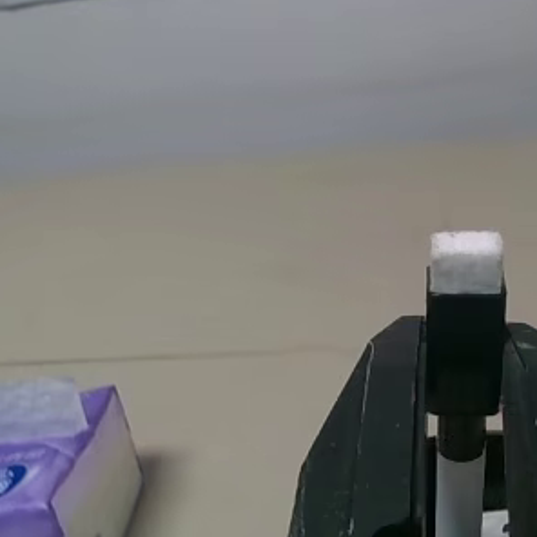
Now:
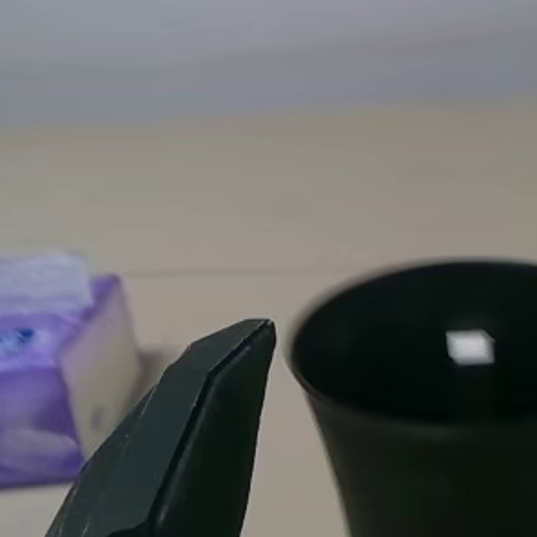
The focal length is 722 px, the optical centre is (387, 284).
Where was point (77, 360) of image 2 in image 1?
[71, 496]
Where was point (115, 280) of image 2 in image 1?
[111, 392]
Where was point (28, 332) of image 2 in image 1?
[19, 470]
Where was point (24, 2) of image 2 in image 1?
[23, 52]
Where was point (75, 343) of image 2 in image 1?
[69, 478]
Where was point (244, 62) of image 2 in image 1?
[244, 104]
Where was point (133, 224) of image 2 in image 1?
[134, 295]
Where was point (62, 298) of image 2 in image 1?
[55, 424]
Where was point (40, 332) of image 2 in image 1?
[32, 470]
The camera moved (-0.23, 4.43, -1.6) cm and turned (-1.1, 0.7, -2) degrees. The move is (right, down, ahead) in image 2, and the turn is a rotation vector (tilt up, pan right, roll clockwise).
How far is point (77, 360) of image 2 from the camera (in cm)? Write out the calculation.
Match in image 1: (71, 496)
Lens distortion: small
With the camera's turn undone = (71, 496) rotated by (1.1, -0.7, 2) degrees = (55, 471)
Shift in y = 471 - 360 = 111 px
Pixels from centre = 471 - 284 = 187 px
Depth = (focal length · move down - pixels from centre · move ahead) / shift = (722 · 4.43 - 187 · (-1.6)) / 111 = (3198.46 - (-299.2)) / 111 = 3497.66 / 111 = 31.5 cm
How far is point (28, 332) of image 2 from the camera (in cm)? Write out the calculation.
Match in image 1: (19, 470)
Lens distortion: small
With the camera's turn undone = (19, 470) rotated by (1.1, -0.7, 2) degrees = (3, 443)
Shift in y = 443 - 332 = 111 px
Pixels from centre = 443 - 284 = 159 px
Depth = (focal length · move down - pixels from centre · move ahead) / shift = (722 · 4.43 - 159 · (-1.6)) / 111 = (3198.46 - (-254.4)) / 111 = 3452.86 / 111 = 31.1 cm
